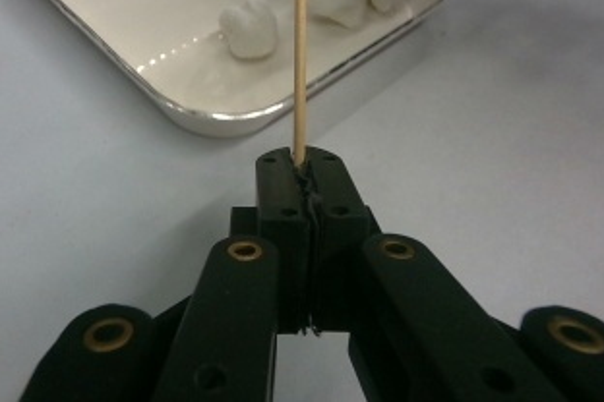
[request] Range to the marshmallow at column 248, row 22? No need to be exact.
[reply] approx. 16 centimeters
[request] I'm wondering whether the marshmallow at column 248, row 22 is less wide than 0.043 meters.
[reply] yes
